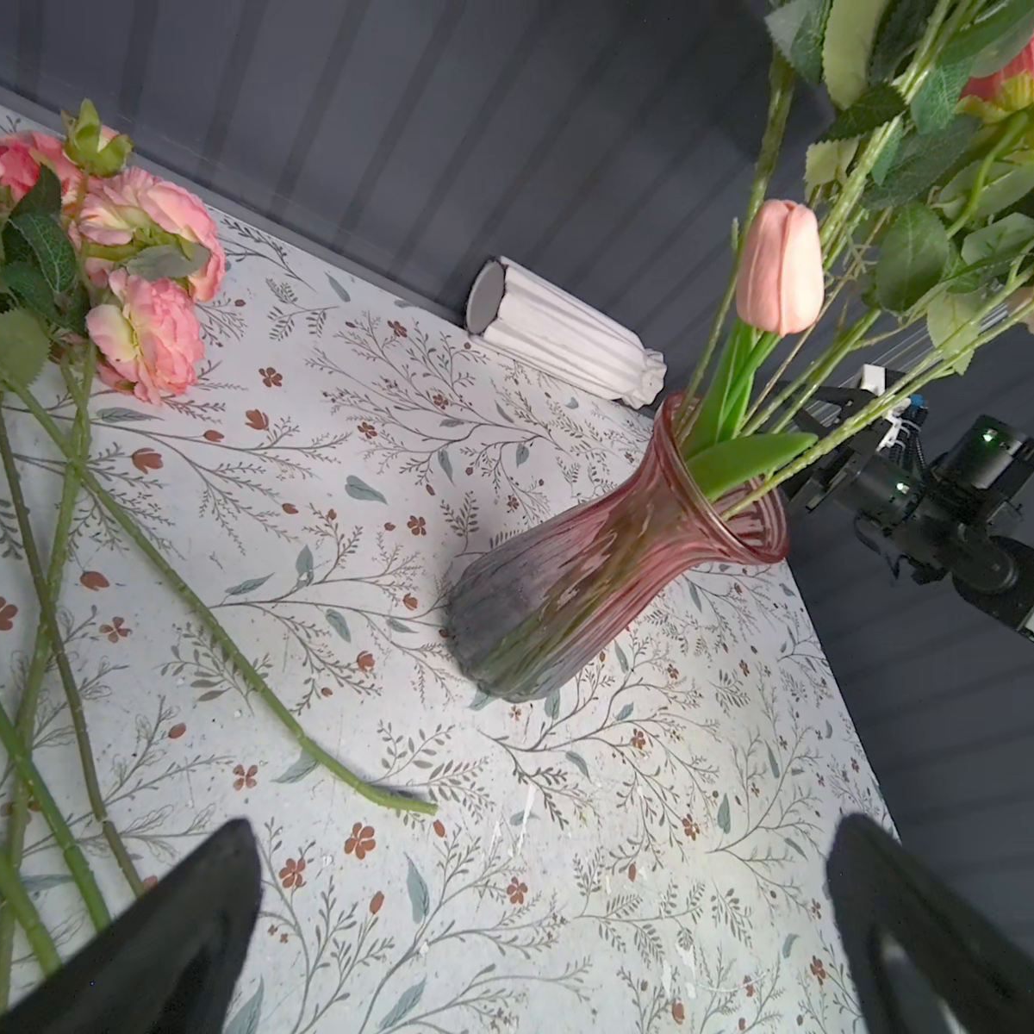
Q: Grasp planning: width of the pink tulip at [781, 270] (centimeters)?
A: 3 cm
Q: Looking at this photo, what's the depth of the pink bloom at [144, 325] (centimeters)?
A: 32 cm
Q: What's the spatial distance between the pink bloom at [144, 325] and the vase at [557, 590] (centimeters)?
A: 27 cm
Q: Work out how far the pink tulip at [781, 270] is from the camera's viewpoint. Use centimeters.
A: 22 cm
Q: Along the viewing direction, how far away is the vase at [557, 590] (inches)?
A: 13 in
